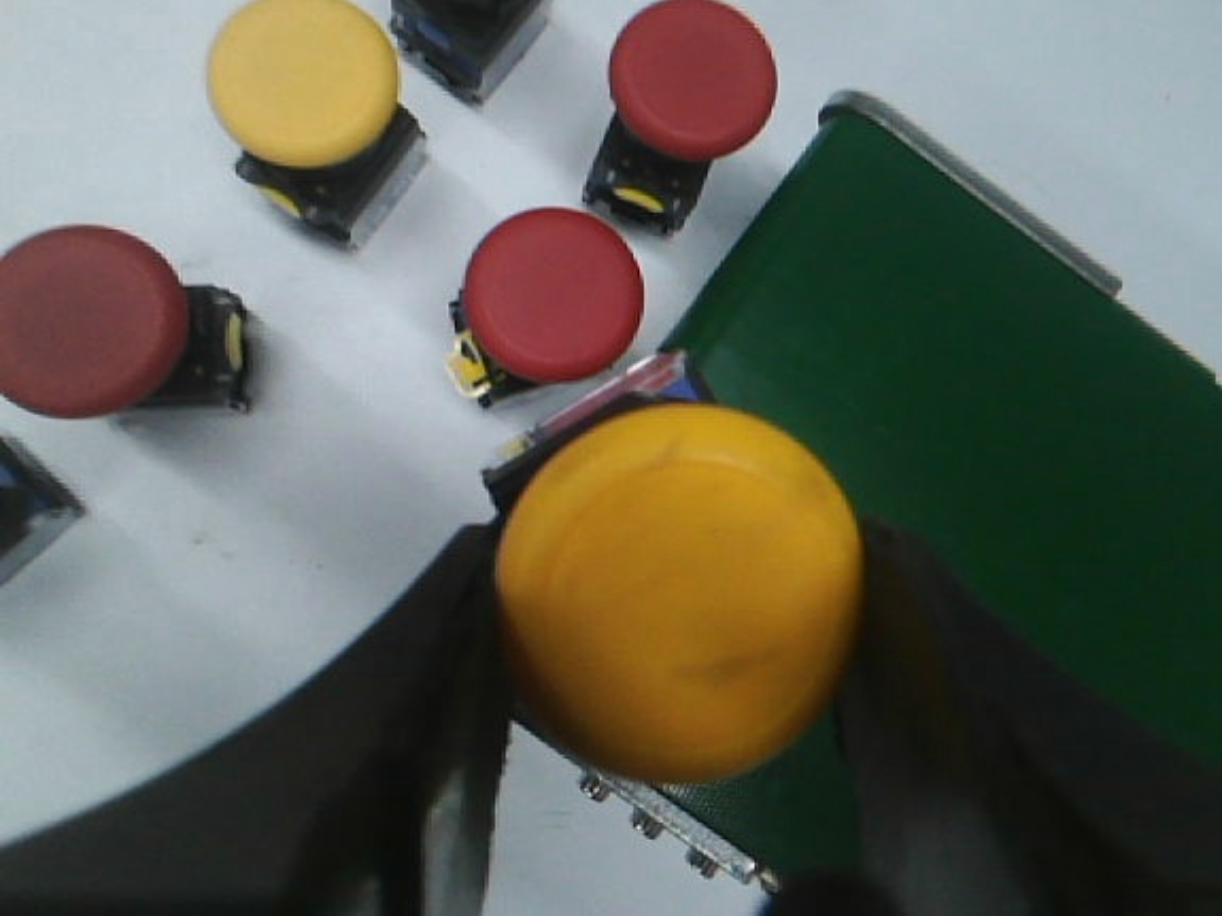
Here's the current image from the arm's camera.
- Any idea how wide the reddish button near <555, 279> is?
- 38 mm
- Give the depth of the red button near <92, 300> relative to the camera.
- 202 mm
